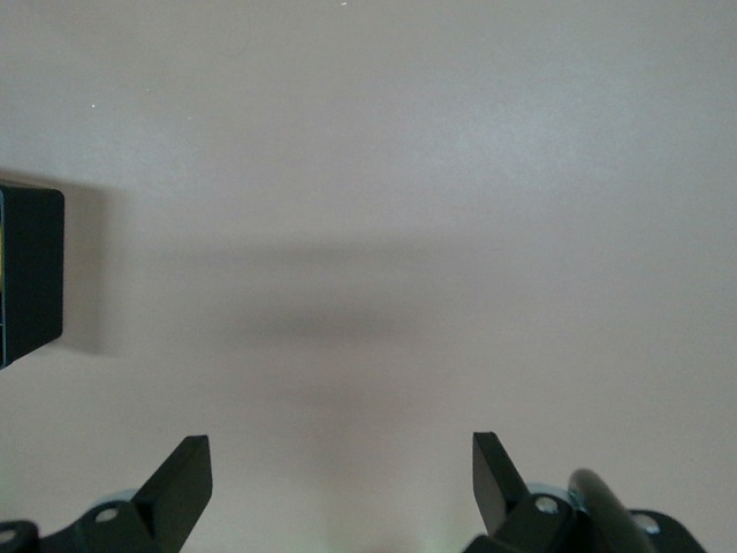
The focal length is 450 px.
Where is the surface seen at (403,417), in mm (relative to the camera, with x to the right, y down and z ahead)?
(45, 194, 619)

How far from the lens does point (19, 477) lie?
0.737 meters

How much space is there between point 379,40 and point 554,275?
1.166 ft

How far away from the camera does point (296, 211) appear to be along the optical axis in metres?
0.582

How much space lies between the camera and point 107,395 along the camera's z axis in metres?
0.680

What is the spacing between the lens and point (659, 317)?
54.5 centimetres

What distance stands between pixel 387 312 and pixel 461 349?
109 mm

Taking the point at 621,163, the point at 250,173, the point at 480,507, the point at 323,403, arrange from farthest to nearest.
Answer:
the point at 323,403, the point at 250,173, the point at 621,163, the point at 480,507

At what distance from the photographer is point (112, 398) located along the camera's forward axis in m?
0.680

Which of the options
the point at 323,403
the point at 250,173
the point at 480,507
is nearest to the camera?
the point at 480,507

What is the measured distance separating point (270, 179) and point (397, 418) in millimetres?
368

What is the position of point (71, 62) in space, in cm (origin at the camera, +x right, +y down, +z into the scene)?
(-39.6, -28.5, 58.4)

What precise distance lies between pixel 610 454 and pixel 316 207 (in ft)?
1.668

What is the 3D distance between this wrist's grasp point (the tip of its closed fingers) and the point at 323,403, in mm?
486

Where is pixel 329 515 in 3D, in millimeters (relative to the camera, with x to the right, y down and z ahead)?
(-63, 358, 668)

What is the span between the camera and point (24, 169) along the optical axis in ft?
2.048

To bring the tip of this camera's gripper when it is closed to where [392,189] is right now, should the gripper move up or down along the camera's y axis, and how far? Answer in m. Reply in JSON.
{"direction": "up", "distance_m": 0.171}

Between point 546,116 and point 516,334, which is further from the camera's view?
point 516,334

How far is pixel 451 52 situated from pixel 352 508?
0.635 m

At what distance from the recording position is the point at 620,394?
57.0cm

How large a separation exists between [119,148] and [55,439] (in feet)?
1.575

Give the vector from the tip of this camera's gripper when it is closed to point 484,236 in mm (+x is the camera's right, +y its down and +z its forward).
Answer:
(151, -111, 391)

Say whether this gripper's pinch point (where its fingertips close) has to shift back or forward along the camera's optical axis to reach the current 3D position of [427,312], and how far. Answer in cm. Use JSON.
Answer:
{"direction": "forward", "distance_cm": 42.0}

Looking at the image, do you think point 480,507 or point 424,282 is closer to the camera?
point 480,507

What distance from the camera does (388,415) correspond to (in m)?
0.621

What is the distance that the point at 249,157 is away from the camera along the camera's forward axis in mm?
576
